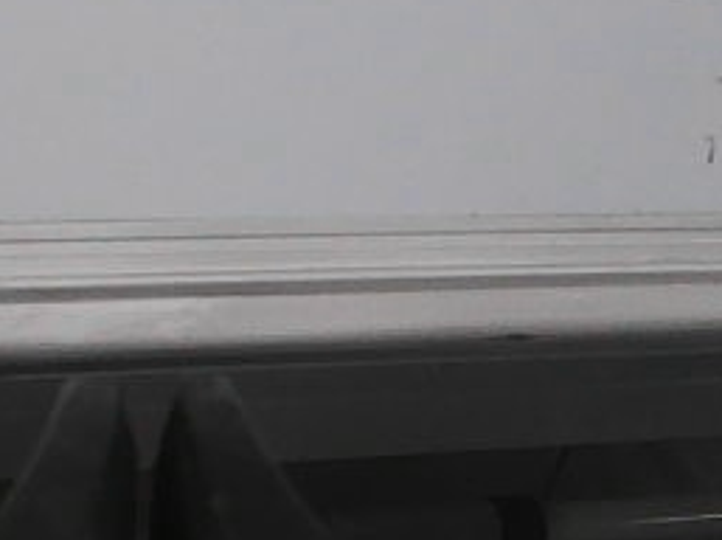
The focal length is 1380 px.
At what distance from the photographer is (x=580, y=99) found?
21.5 cm

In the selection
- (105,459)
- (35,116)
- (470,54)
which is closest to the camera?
(105,459)

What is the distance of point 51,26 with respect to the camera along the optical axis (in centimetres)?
18.6

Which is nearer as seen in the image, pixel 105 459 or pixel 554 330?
pixel 105 459

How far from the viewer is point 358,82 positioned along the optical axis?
202 millimetres

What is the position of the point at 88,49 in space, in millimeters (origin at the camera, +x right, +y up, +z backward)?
(-37, 30, -187)

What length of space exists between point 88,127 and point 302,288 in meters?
0.04

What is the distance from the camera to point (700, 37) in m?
0.22

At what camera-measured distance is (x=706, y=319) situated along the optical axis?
220 millimetres

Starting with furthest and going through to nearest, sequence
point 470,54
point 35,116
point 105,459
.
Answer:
1. point 470,54
2. point 35,116
3. point 105,459

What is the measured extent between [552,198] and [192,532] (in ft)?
0.43

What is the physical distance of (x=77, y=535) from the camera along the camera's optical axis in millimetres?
87

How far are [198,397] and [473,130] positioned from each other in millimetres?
108

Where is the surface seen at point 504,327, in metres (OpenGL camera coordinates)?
(0.020, -0.008, -0.208)

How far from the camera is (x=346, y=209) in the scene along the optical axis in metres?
0.20

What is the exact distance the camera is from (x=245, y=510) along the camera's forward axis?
92 mm

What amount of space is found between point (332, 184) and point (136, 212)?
29mm

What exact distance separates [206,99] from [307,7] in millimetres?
21

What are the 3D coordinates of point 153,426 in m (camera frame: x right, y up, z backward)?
(-0.015, -0.011, -0.103)

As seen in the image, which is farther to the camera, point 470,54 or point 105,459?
point 470,54

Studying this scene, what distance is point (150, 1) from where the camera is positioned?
19.1cm

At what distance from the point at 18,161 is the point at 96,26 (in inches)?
0.87
